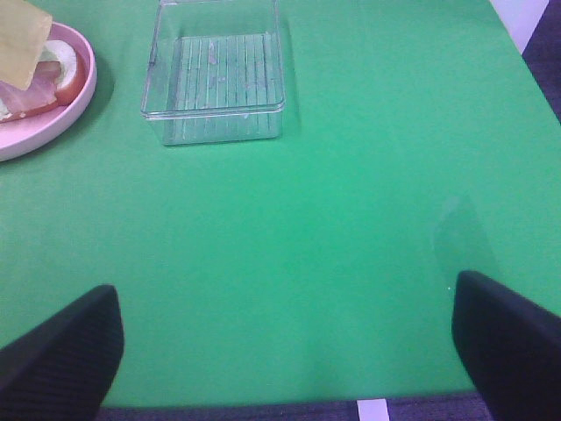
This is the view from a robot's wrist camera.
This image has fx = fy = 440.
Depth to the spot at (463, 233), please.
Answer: approximately 14.7 in
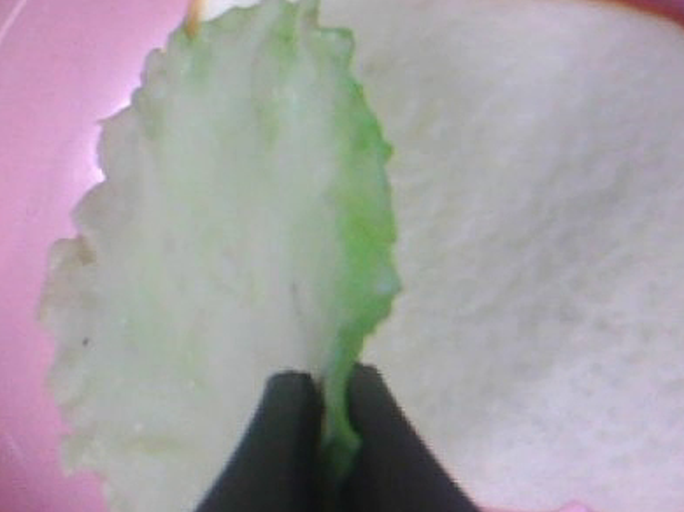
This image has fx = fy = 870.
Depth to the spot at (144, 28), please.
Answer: approximately 6.7 in
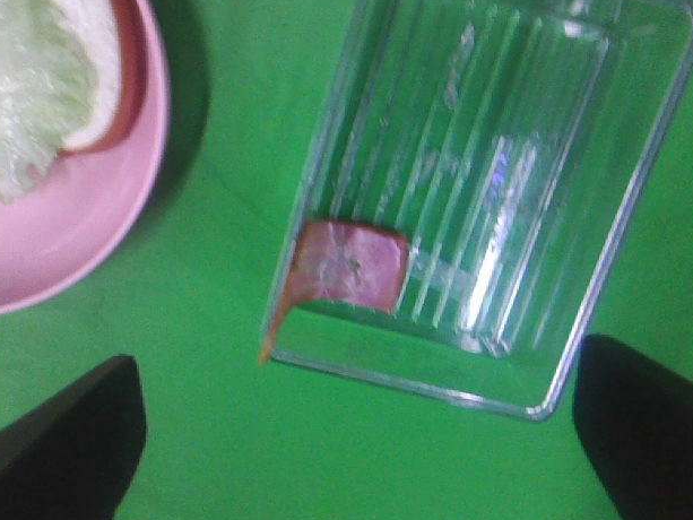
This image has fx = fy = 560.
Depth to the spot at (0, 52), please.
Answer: approximately 9.1 in
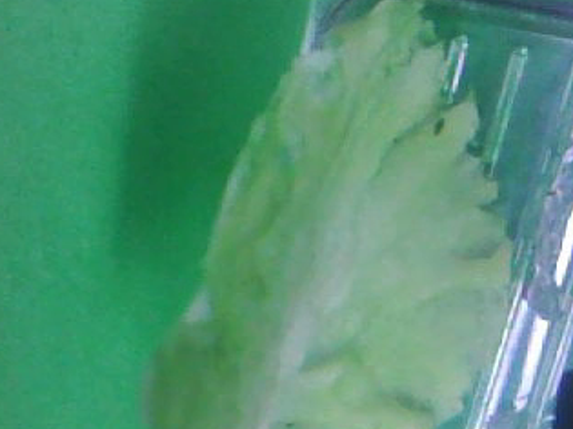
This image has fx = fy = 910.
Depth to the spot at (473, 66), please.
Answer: approximately 6.8 in
